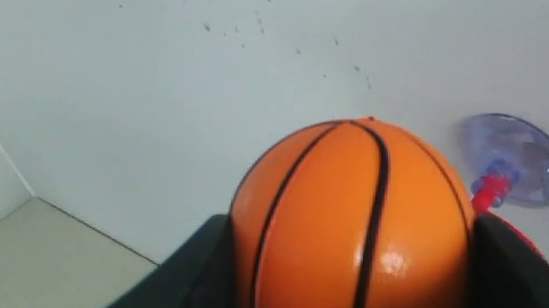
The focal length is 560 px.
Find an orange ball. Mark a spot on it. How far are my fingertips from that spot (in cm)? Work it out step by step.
Where the fingertips would meet: at (353, 255), depth ≈ 12.0 cm
Orange ball: at (351, 214), depth ≈ 10.0 cm
Ahead = object depth - fingertip depth = 10.0 - 12.0 = -2.0 cm
Right of the fingertips ≈ 0.0 cm
Down from the fingertips ≈ -1.3 cm
Distance = √(ahead² + right² + down²) = √((-2.0)² + 0.0² + (-1.3)²) = 2.4 cm
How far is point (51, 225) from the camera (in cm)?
68.5
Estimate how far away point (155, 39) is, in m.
0.299
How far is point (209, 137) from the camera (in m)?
0.326
